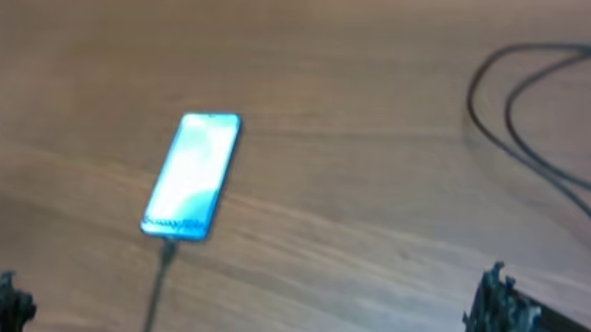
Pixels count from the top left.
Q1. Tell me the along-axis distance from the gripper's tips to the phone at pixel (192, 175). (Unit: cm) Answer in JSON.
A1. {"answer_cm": 37.2}

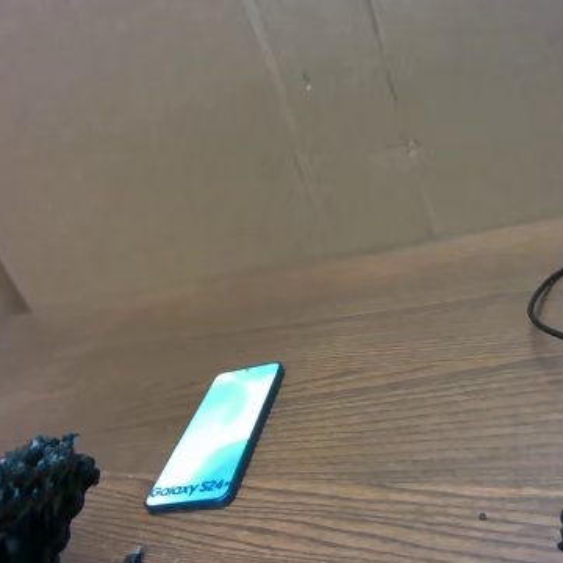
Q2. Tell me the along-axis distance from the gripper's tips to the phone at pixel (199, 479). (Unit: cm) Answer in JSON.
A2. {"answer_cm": 21.2}

